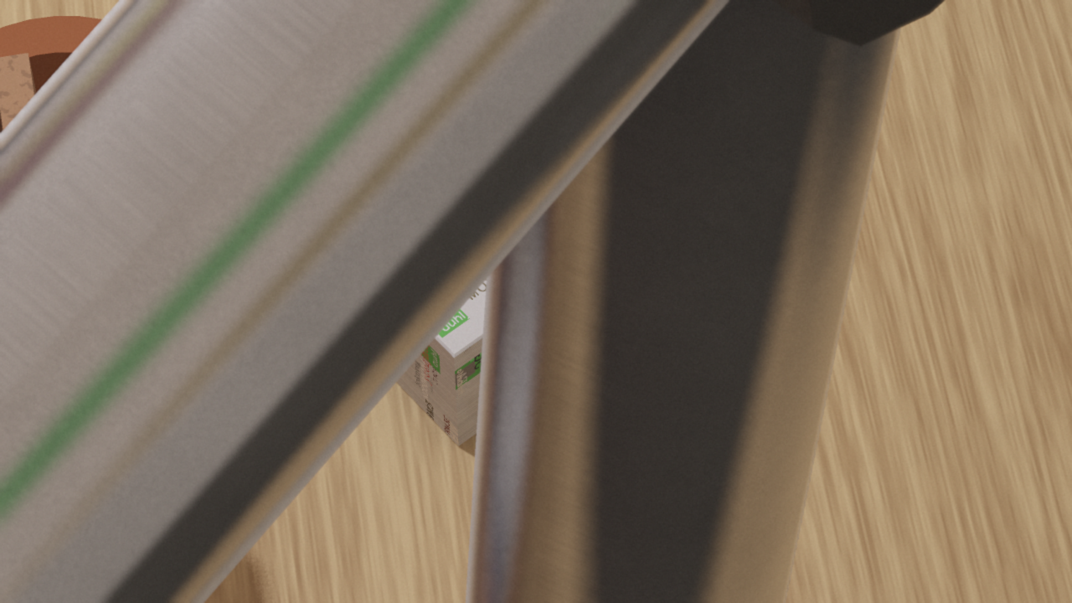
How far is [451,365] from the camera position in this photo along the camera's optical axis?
49.49 inches

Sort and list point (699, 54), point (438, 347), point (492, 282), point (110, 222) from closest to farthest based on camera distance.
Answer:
point (110, 222)
point (699, 54)
point (492, 282)
point (438, 347)

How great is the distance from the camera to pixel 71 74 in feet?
1.840

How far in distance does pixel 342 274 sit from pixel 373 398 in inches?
1.29

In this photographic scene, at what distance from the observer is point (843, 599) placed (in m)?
1.266

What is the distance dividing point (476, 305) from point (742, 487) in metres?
0.532

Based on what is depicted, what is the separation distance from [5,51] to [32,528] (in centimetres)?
82.7

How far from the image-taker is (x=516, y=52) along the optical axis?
0.550 m

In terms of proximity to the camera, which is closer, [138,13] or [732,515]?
[138,13]

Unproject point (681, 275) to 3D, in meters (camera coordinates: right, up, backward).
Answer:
(0.027, 0.005, -0.671)

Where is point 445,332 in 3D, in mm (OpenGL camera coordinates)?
(-32, -11, -1256)

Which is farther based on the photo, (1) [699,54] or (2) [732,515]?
(2) [732,515]

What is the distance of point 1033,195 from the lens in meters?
1.362

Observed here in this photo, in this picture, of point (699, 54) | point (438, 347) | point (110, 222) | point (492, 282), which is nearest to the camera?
point (110, 222)

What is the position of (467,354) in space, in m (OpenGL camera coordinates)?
(-0.024, -0.019, -1.256)

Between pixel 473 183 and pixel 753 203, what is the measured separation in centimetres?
11.2

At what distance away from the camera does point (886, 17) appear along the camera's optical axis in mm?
590

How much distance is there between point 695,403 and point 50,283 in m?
0.196

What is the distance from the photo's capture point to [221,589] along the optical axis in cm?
127.0

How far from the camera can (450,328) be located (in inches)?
49.46

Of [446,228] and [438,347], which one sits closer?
[446,228]

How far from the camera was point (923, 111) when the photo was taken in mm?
1384

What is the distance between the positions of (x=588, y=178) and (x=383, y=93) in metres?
0.119
